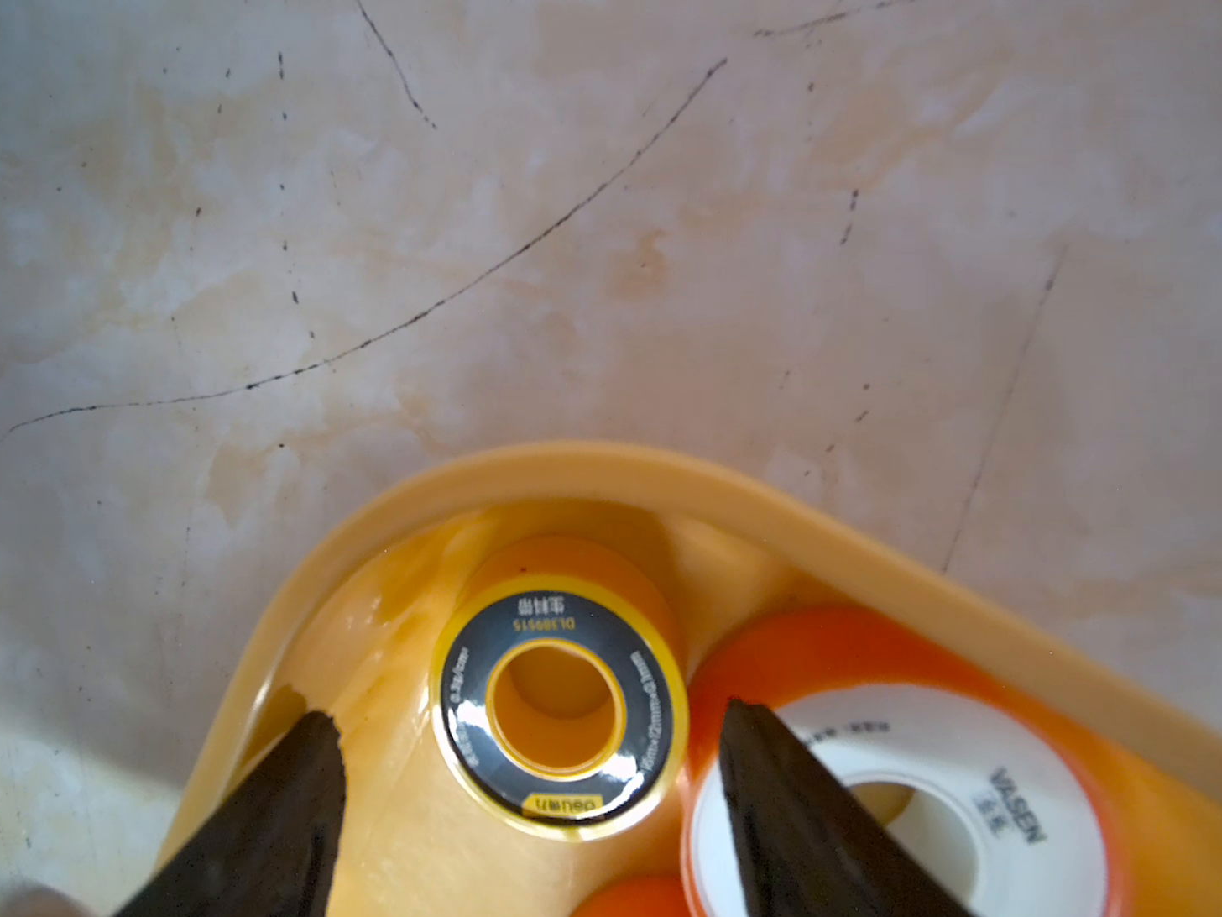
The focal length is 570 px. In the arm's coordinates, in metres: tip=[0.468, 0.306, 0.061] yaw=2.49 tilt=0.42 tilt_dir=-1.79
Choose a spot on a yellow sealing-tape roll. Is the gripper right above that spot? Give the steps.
Yellow sealing-tape roll: at (555, 676)
Where the gripper would land: (562, 658)
Gap right in the picture ≈ -0.001 m
Gap up in the picture ≈ -0.005 m
Picture right, in the arm's axes = (cos(yaw), sin(yaw)) = (cos(2.49), sin(2.49)) = (-0.795, 0.606)
Picture up, in the arm's axes = (-sin(yaw), cos(yaw)) = (-0.606, -0.795)
Move = gap right · picture right + gap up · picture up = -0.001 · (-0.795, 0.606) + (-0.005) · (-0.606, -0.795) = (0.004, 0.003) m
New position = tip + move = (0.468, 0.306) + (0.004, 0.003) = (0.472, 0.309) m
Length of the move = √(0.004² + 0.003²) = 0.005 m
Lined up (within 0.02 m)? 0.005 < 0.02, so yes
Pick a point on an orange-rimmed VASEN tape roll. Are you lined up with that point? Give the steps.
Orange-rimmed VASEN tape roll: at (958, 760)
Where the gripper would land: (562, 658)
Gap right in the picture ≈ 0.072 m
Gap up in the picture ≈ -0.005 m
Picture right, in the arm's axes = (cos(yaw), sin(yaw)) = (cos(2.49), sin(2.49)) = (-0.795, 0.606)
Picture up, in the arm's axes = (-sin(yaw), cos(yaw)) = (-0.606, -0.795)
Move = gap right · picture right + gap up · picture up = 0.072 · (-0.795, 0.606) + (-0.005) · (-0.606, -0.795) = (-0.054, 0.048) m
New position = tip + move = (0.468, 0.306) + (-0.054, 0.048) = (0.414, 0.354) m
Length of the move = √((-0.054)² + 0.048²) = 0.072 m
Lined up (within 0.02 m)? 0.072 ≥ 0.02, so no
